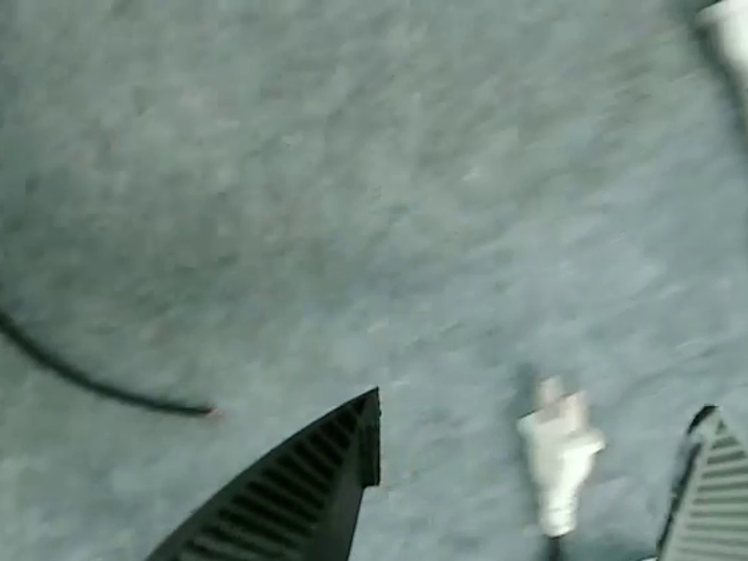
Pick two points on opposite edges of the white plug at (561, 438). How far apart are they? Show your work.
True span ≈ 4.5 cm
Endpoints: (549, 379), (576, 503)
Span in pixels = √((576 - 549)² + (503 - 379)²) = 127 px
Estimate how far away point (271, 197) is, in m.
0.20
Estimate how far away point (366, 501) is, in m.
0.22
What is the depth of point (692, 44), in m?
0.17
